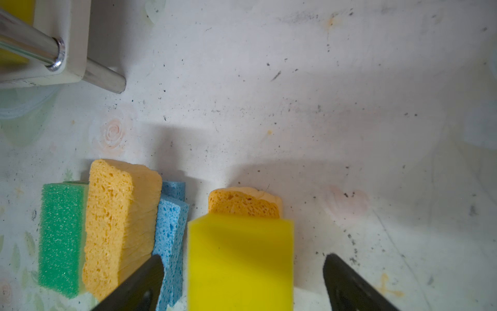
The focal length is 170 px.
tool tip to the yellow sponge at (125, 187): 11.2 centimetres
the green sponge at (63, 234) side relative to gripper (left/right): left
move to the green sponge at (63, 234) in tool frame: 20.4 centimetres left / 6.7 centimetres down / 8.3 centimetres forward
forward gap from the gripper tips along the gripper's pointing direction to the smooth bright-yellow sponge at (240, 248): 1.3 centimetres
